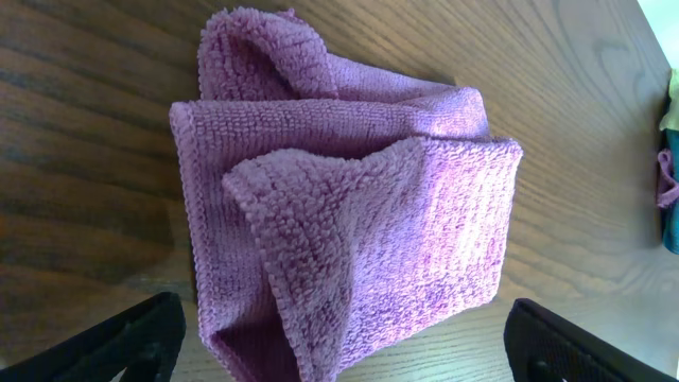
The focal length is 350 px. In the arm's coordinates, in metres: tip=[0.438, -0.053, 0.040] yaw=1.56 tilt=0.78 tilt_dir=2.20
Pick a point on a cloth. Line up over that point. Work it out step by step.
Cloth: pixel (350, 173)
Going straight down, the gripper lands at: (338, 313)
Offset right in the image ≈ 0.003 m
Offset up in the image ≈ 0.038 m
Image right, in the arm's axes = (cos(yaw), sin(yaw)) = (cos(1.56), sin(1.56)) = (0.011, 1.000)
Image up, in the arm's axes = (-sin(yaw), cos(yaw)) = (-1.000, 0.011)
Move = offset right · image right + offset up · image up = 0.003 · (0.011, 1.000) + 0.038 · (-1.000, 0.011) = (-0.038, 0.003) m
Target = tip + move = (0.438, -0.053) + (-0.038, 0.003) = (0.400, -0.050) m
Length of the move = √((-0.038)² + 0.003²) = 0.038 m
Lined up before moving (within 0.02 m)? 0.038 ≥ 0.02, so no
